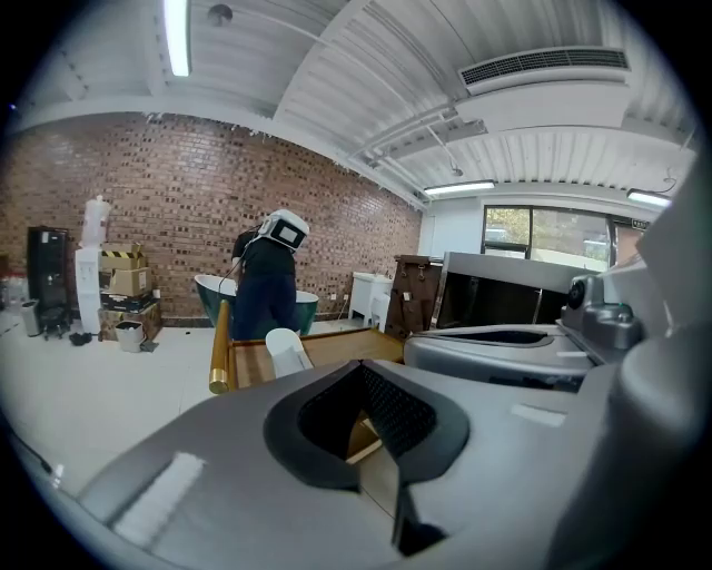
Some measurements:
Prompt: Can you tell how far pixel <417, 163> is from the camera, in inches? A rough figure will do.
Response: About 99 in from the camera.

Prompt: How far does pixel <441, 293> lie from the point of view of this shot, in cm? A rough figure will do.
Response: Somewhere near 61 cm.

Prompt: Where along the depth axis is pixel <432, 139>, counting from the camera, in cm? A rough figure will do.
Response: Approximately 182 cm.

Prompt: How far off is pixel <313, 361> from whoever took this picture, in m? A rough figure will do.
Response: 0.51 m, roughly.

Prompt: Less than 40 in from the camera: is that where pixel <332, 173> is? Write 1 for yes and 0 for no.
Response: 0

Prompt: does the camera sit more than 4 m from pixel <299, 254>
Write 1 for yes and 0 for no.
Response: 0

